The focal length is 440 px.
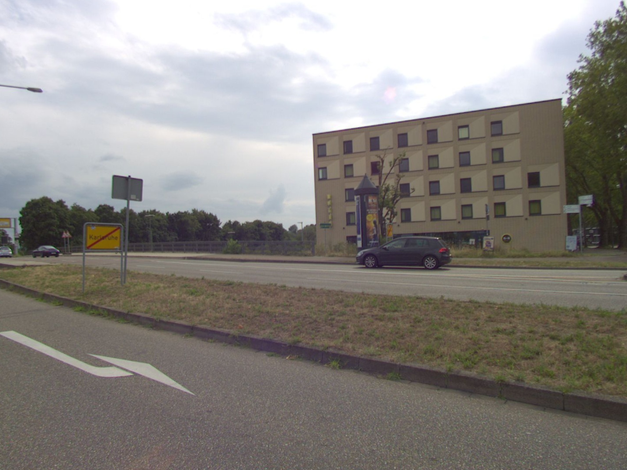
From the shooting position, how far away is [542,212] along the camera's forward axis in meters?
45.9

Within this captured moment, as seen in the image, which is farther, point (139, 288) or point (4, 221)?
point (4, 221)

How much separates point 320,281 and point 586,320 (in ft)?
27.0

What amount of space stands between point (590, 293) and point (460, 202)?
130 feet

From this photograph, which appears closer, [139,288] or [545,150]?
[139,288]

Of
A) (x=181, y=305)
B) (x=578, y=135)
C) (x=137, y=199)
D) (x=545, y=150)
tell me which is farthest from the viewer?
(x=578, y=135)

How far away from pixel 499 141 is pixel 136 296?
45296 millimetres

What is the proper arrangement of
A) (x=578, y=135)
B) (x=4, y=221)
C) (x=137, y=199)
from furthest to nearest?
(x=4, y=221) → (x=578, y=135) → (x=137, y=199)

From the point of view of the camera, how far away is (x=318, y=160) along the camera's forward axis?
53.0m

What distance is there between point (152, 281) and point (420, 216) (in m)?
41.1

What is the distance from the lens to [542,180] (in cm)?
4592

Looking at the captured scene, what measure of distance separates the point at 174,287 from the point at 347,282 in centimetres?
520

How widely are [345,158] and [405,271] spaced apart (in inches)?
1360

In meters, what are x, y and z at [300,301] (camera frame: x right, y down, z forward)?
(-0.25, 1.21, 8.18)

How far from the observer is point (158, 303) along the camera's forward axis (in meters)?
8.71

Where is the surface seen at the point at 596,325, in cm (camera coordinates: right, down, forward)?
(353, 111, 586)

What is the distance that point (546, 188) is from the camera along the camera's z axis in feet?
150

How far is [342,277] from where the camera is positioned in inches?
593

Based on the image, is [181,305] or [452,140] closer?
[181,305]

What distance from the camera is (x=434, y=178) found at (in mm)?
48990

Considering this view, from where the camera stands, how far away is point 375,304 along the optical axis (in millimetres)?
7521

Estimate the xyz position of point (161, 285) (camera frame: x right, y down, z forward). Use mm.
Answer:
(-3939, 1283, 10990)

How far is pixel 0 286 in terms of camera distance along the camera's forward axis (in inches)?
563
